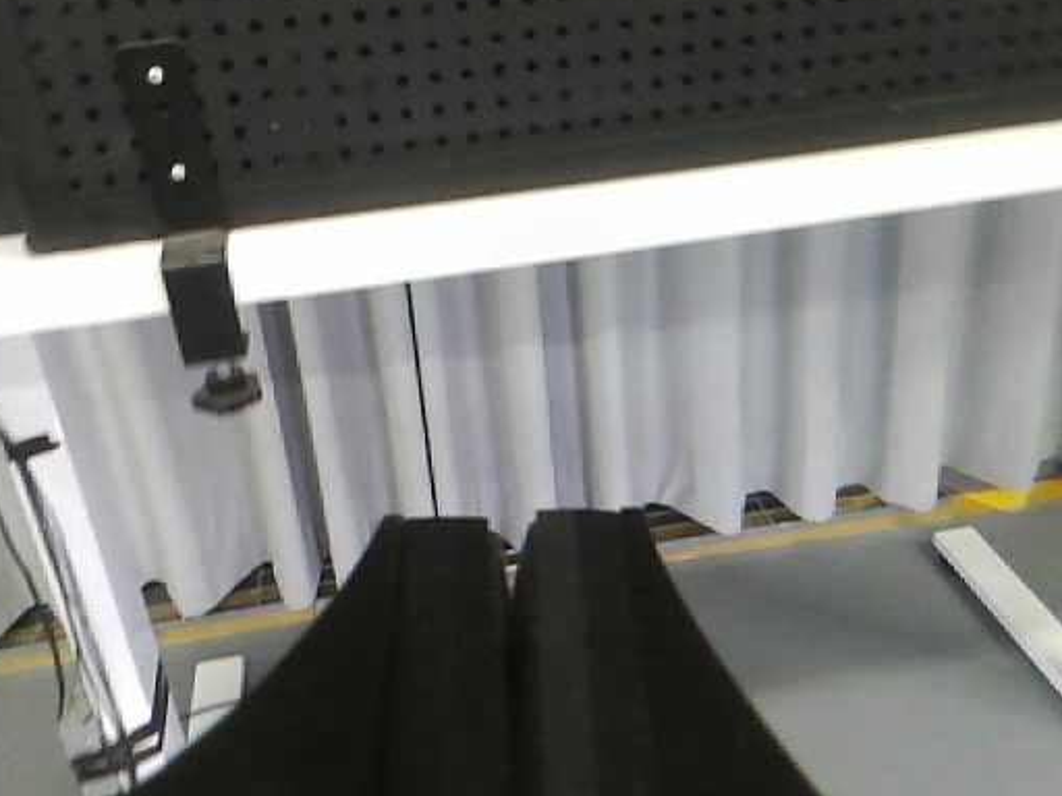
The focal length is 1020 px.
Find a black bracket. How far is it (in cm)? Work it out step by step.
Location: (152, 71)
Edge pixels: (149, 43), (230, 411)
Span in the image = √((230 − 149)² + (411 − 43)²) = 377 px
Physical span ≈ 18.4 cm
Depth = focal length × physical span / span in the image = 1020 × 18.4 / 377 = 49.8 cm
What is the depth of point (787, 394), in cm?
149.6
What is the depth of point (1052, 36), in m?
0.56
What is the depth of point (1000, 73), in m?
0.56
